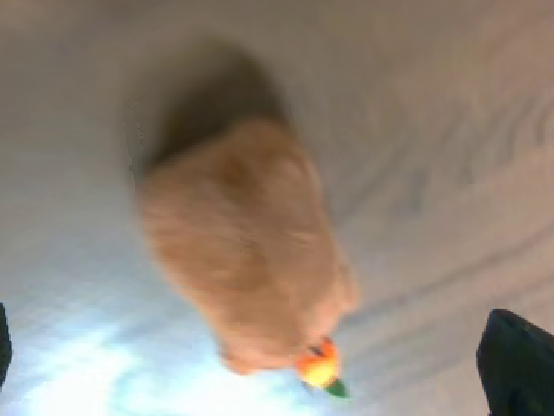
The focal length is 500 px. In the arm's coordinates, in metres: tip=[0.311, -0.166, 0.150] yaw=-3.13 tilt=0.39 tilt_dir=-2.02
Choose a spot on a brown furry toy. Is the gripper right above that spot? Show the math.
Brown furry toy: pixel (235, 217)
Going straight down, the gripper lands at: (193, 239)
Offset right in the picture ≈ 0.015 m
Offset up in the picture ≈ 0.009 m
Picture right, in the arm's axes = (cos(yaw), sin(yaw)) = (cos(-3.13), sin(-3.13)) = (-1.000, -0.012)
Picture up, in the arm's axes = (-sin(yaw), cos(yaw)) = (0.012, -1.000)
Move = offset right × picture right + offset up × picture up = 0.015 × (-1.000, -0.012) + 0.009 × (0.012, -1.000) = (-0.015, -0.009) m
Goal = tip + move = (0.311, -0.166) + (-0.015, -0.009) = (0.296, -0.175) m
Length of the move = √((-0.015)² + (-0.009)²) = 0.017 m
Lined up (within 0.02 m)? 0.017 < 0.02, so yes
